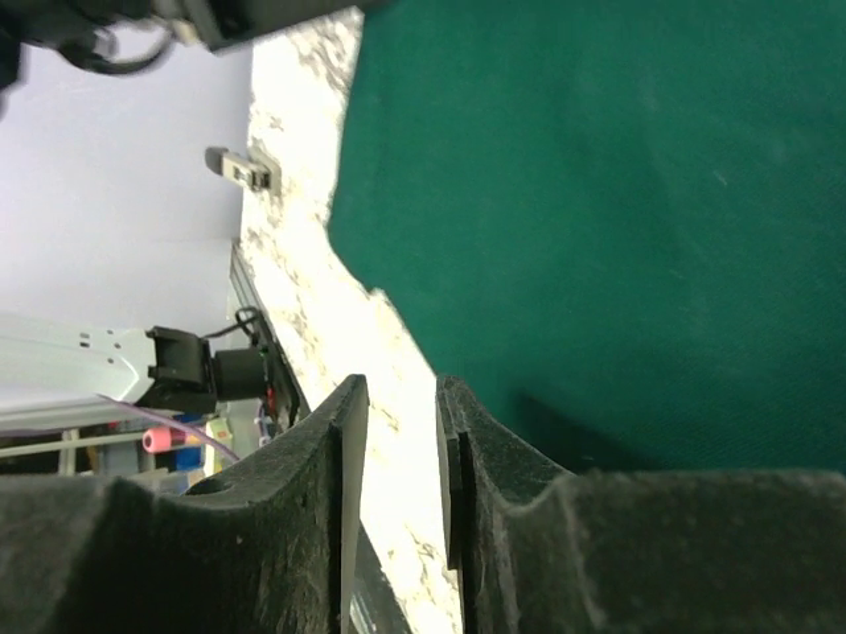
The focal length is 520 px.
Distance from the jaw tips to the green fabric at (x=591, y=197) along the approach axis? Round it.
About 3 cm.
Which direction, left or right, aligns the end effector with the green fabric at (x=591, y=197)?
Right.
